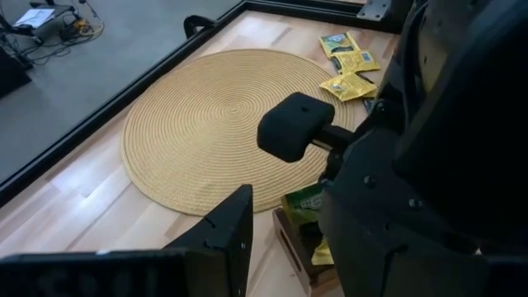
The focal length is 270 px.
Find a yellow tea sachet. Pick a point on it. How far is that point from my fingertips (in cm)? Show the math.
Where the fingertips would meet: pixel (291, 197), depth ≈ 11.0 cm
Yellow tea sachet: pixel (340, 42), depth ≈ 53.2 cm
Forward = object depth - fingertip depth = 53.2 - 11.0 = 42.2 cm
Right of the fingertips ≈ 13.8 cm
Down from the fingertips ≈ -23.6 cm
Distance = √(forward² + right² + down²) = √(42.2² + 13.8² + (-23.6)²) = 50.3 cm
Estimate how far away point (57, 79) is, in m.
2.203
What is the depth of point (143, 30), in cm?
261.1
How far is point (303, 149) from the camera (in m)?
0.182
